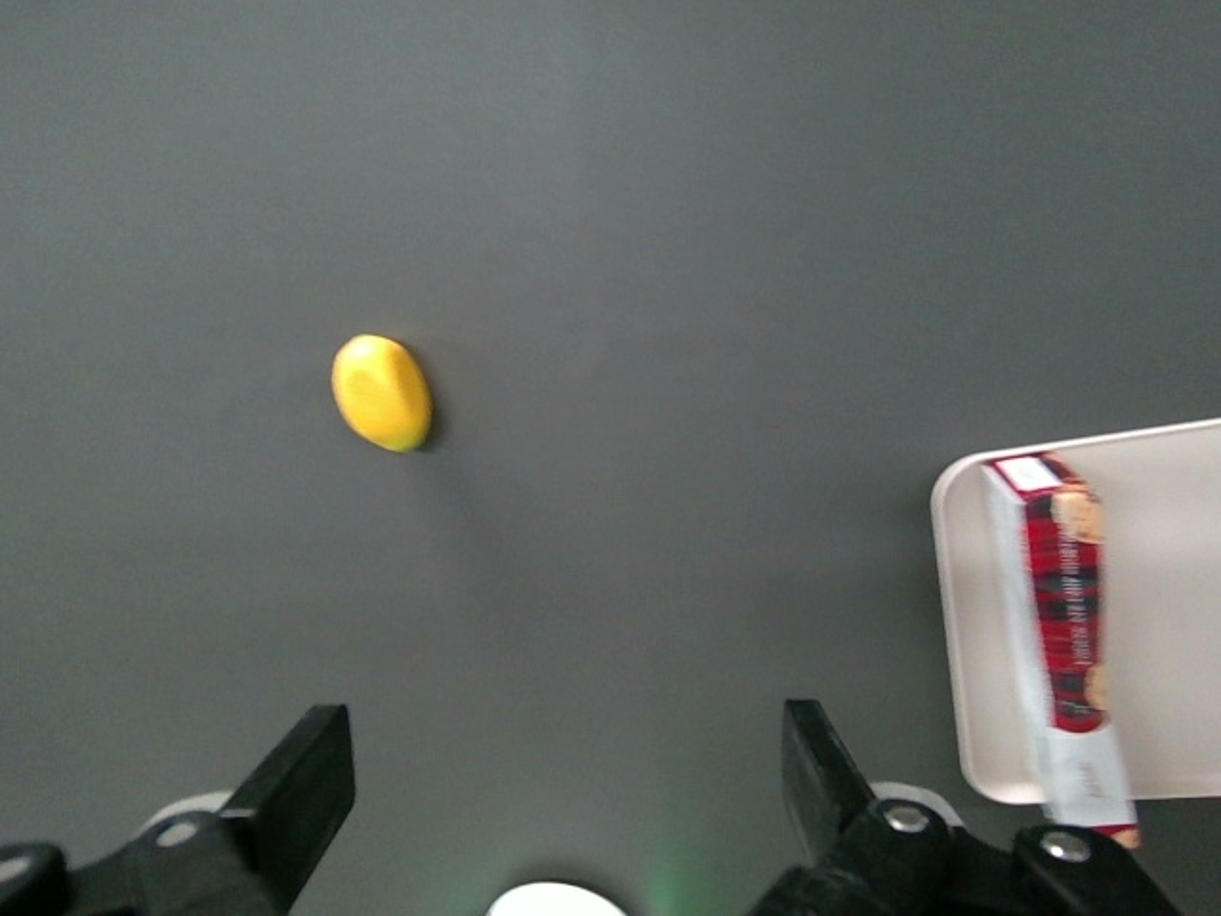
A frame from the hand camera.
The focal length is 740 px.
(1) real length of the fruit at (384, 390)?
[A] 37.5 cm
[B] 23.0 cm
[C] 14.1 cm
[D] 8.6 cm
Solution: [D] 8.6 cm
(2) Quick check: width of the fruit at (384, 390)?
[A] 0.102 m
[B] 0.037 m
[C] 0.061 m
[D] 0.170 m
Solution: [C] 0.061 m
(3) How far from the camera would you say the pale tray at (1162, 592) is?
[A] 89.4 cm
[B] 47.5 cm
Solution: [B] 47.5 cm
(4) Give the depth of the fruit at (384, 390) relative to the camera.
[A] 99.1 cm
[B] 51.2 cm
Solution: [B] 51.2 cm
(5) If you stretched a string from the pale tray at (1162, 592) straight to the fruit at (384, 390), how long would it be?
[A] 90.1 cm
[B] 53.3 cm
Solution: [B] 53.3 cm
